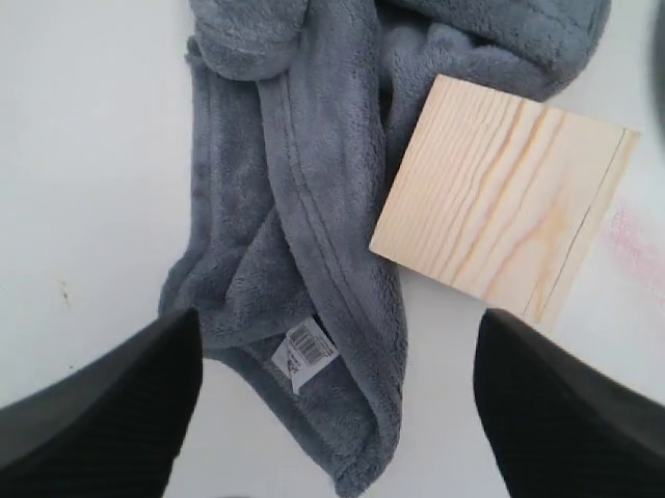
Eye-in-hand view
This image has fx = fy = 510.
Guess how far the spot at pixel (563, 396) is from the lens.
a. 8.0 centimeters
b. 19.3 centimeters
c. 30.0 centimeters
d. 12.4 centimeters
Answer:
a.
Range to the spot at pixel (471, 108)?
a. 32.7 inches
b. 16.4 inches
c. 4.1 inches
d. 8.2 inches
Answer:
d.
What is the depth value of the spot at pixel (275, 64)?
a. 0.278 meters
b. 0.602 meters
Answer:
a.
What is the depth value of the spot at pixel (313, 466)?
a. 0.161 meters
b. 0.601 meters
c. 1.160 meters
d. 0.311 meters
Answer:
d.
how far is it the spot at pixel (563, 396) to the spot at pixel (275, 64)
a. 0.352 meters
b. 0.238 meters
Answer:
b.
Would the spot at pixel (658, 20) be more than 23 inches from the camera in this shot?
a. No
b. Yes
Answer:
a.
